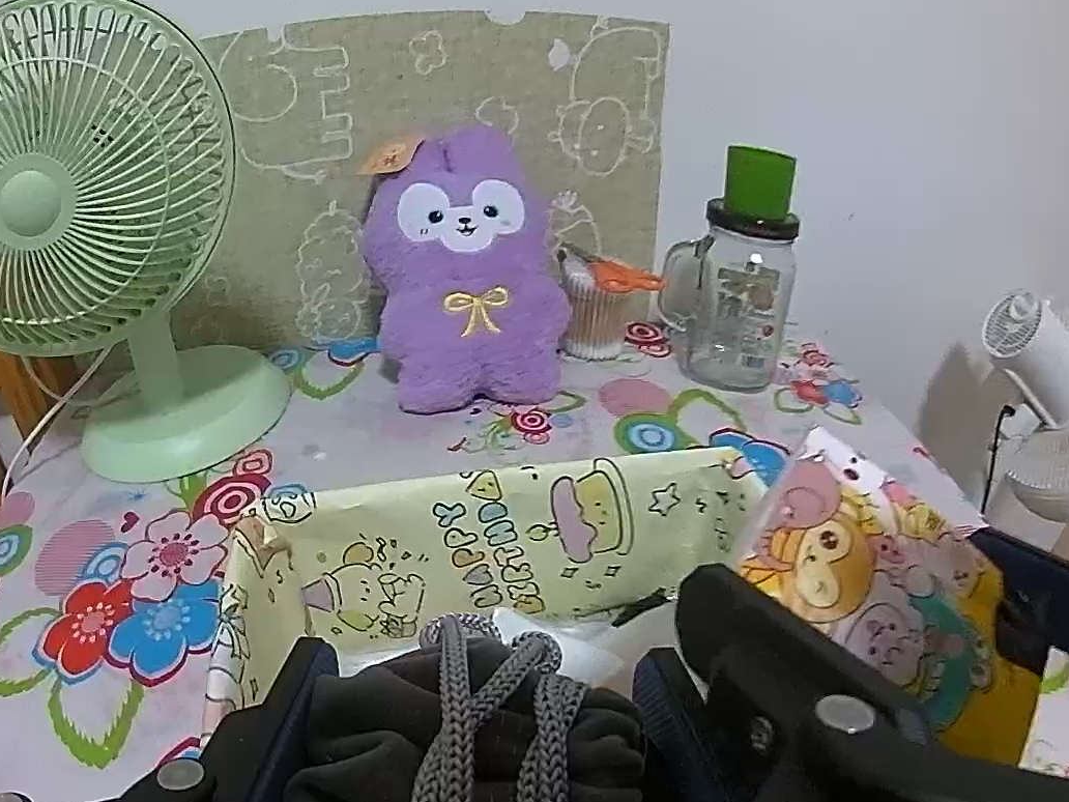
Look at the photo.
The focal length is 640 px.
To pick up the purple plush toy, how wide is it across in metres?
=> 0.120 m
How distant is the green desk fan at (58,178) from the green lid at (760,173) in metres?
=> 0.437 m
